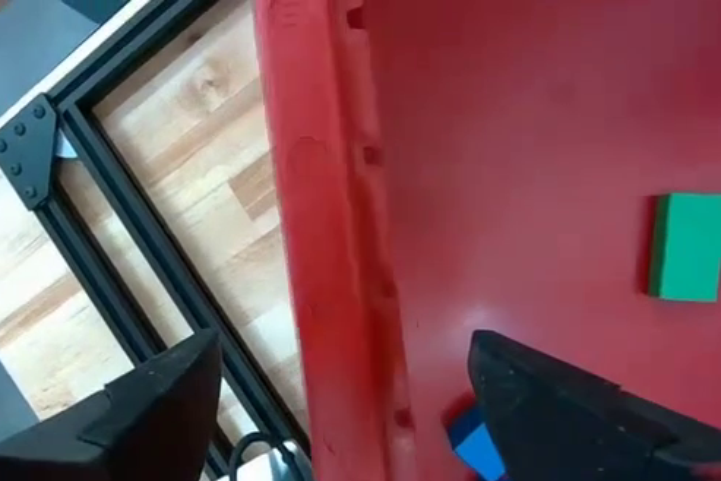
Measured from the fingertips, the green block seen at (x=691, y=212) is 10.6 inches away.
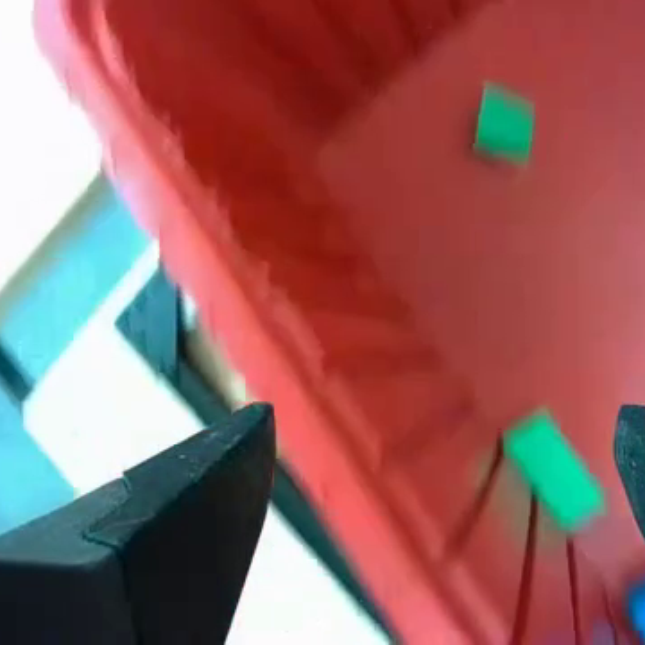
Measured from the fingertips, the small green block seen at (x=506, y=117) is 11.6 inches away.
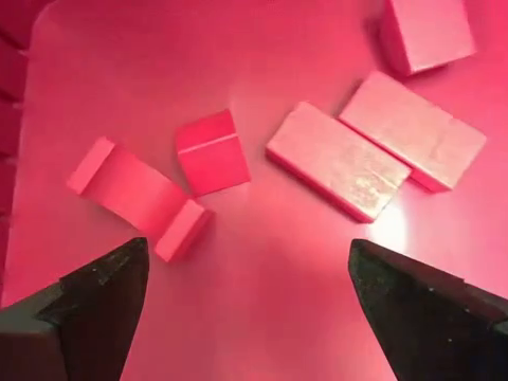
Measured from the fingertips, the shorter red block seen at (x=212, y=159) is 2.8 inches away.
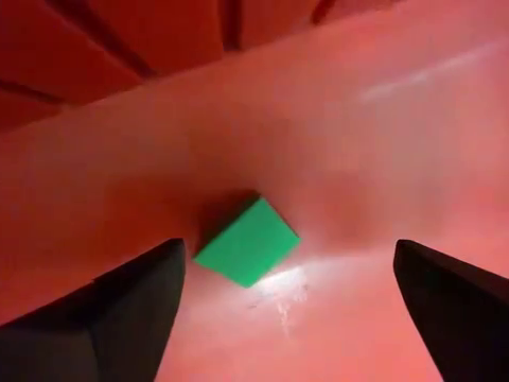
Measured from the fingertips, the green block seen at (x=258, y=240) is 0.9 inches away.
